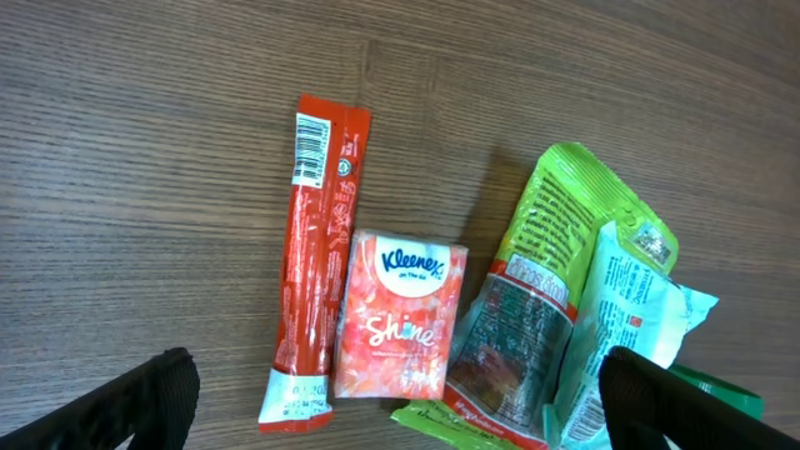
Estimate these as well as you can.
Left/right direction to push the red stick packet at pixel (331, 129) to the green snack bag at pixel (515, 326): right.
In image terms, the vertical direction the red stick packet at pixel (331, 129) must move to reach the green snack bag at pixel (515, 326) is down.
